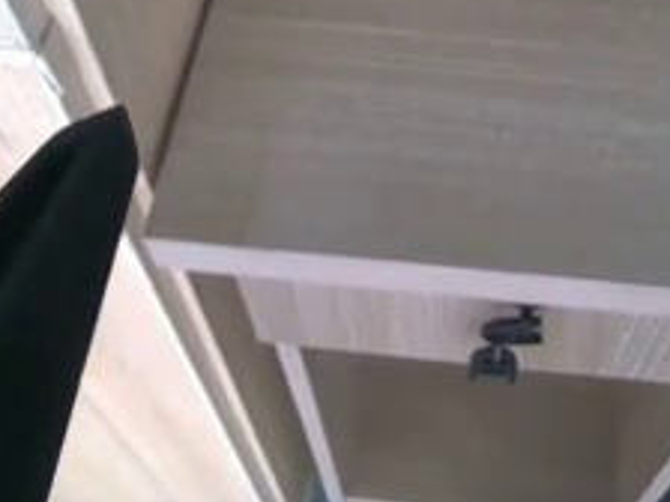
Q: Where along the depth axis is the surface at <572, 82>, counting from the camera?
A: I'd estimate 0.455 metres.
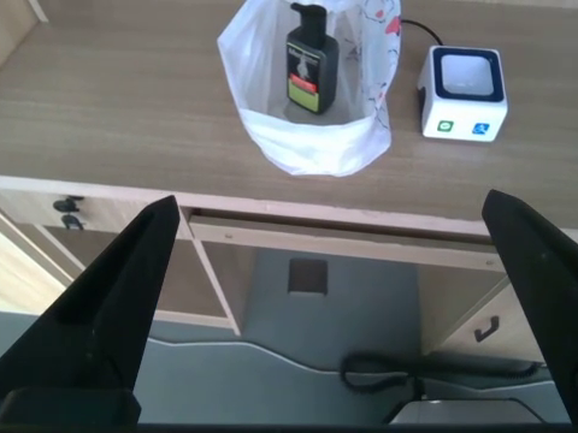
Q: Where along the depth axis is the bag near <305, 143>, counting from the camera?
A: I'd estimate 0.420 metres.
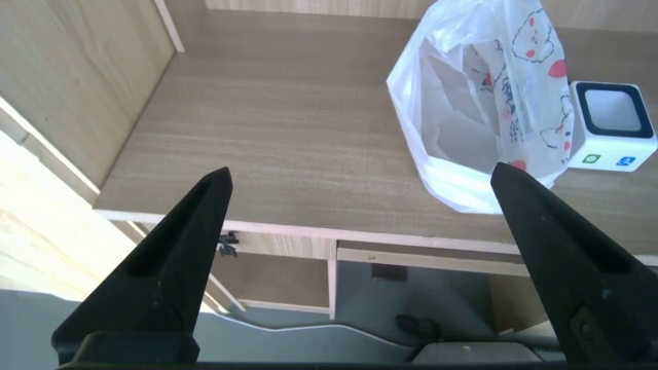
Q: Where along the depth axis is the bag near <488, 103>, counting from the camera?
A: I'd estimate 0.519 metres.
